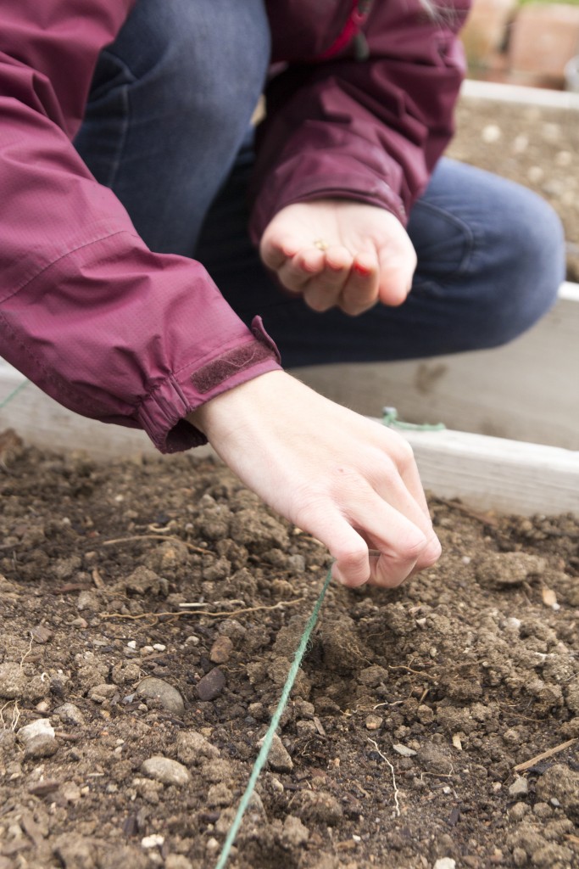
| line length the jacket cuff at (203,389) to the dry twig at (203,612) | 16.2 cm |
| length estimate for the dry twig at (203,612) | 11.5 cm |
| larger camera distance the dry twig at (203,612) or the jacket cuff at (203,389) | the dry twig |
